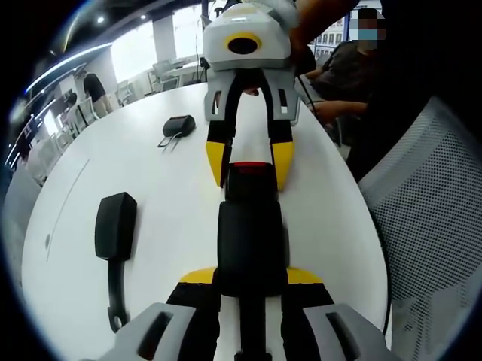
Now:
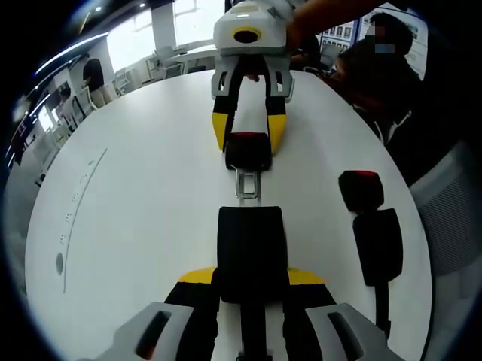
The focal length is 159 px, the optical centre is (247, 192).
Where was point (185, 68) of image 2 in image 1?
[180, 82]
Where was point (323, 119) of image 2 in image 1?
[254, 120]
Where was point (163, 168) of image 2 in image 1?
[114, 172]
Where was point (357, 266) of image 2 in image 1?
hidden
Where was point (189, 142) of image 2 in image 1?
[134, 152]
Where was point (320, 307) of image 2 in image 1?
on the gripper
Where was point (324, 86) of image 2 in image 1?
hidden
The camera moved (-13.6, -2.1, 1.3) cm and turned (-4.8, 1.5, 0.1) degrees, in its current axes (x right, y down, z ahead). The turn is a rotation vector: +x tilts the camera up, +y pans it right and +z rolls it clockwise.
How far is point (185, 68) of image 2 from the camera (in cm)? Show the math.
In image 1: (180, 82)
Lens distortion: too large to triangulate
Depth ≈ 134.5 cm
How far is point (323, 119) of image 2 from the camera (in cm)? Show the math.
In image 1: (254, 120)
Lens distortion: too large to triangulate
Depth ≈ 25.0 cm
